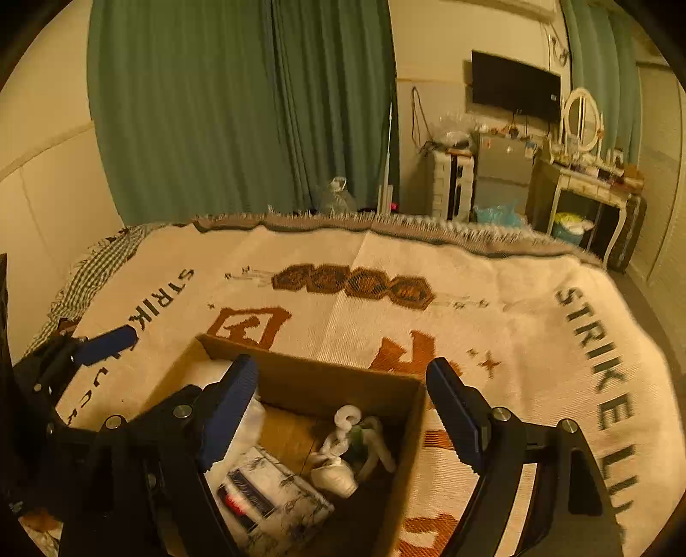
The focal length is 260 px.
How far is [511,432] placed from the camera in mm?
63

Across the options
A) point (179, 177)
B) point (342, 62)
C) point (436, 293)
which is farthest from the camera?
point (342, 62)

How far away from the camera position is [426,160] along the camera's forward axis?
163.0 centimetres

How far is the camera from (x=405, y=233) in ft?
1.642

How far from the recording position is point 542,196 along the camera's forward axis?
4.582 ft

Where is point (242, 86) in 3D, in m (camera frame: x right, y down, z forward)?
(-0.636, -1.296, 1.250)

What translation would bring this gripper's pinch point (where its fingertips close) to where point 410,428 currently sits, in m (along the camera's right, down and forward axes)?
(0.053, 0.074, 0.054)

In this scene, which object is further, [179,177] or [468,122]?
[468,122]

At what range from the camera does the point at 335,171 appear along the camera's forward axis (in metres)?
2.040

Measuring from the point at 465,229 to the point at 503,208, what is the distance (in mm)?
1098

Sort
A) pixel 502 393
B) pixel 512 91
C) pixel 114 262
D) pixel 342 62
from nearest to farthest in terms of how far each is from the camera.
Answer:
pixel 502 393
pixel 114 262
pixel 512 91
pixel 342 62

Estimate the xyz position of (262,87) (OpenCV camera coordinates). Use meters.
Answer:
(-0.572, -1.452, 1.449)

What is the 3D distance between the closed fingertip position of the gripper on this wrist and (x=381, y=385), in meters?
0.079

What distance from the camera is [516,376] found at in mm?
244

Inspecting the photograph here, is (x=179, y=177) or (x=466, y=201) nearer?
(x=179, y=177)

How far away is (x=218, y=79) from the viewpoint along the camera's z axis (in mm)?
1032

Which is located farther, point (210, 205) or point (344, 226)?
point (210, 205)

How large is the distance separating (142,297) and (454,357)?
532 millimetres

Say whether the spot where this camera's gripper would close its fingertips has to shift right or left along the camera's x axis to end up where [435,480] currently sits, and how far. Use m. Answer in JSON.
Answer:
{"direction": "right", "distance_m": 0.089}

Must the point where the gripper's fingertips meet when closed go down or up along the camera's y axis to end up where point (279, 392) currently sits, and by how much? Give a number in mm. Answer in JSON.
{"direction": "down", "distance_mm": 68}

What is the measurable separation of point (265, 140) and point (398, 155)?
991 millimetres

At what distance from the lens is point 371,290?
39.0 cm

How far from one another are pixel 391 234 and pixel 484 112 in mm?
1697

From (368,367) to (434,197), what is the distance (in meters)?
1.510

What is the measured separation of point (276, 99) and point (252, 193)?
856 mm

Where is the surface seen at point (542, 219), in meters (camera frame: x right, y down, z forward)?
(1.423, -0.486, 1.428)

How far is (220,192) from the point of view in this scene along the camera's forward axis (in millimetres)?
1318
